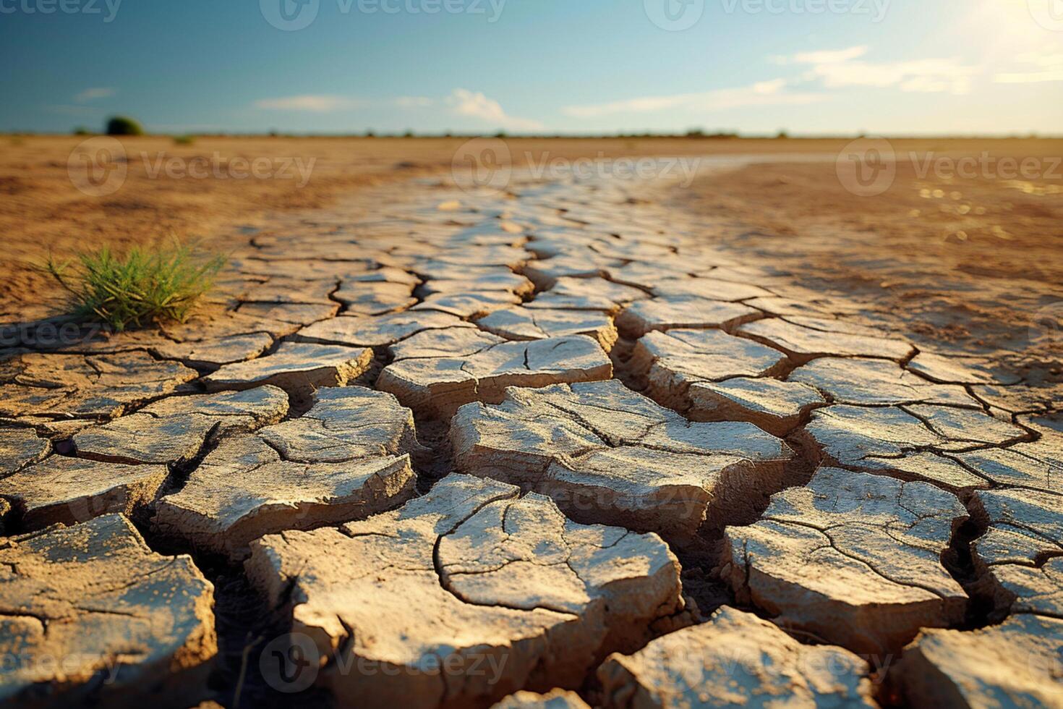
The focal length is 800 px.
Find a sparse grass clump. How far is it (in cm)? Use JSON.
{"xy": [135, 284], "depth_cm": 140.5}
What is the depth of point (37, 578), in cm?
85.5
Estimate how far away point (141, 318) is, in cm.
140.9
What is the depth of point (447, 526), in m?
0.936
